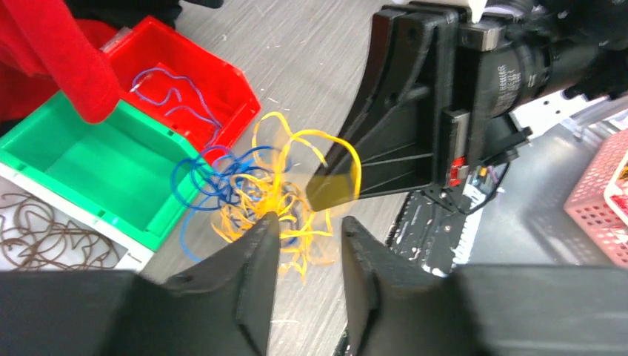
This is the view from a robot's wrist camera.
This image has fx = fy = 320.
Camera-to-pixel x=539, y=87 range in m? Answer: 0.194
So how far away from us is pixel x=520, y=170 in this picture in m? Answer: 0.615
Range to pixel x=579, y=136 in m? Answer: 0.702
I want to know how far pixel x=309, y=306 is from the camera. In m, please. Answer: 0.426
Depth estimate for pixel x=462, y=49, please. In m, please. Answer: 0.163
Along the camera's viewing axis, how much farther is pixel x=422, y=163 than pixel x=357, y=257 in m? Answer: 0.108
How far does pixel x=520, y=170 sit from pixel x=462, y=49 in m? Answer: 0.559
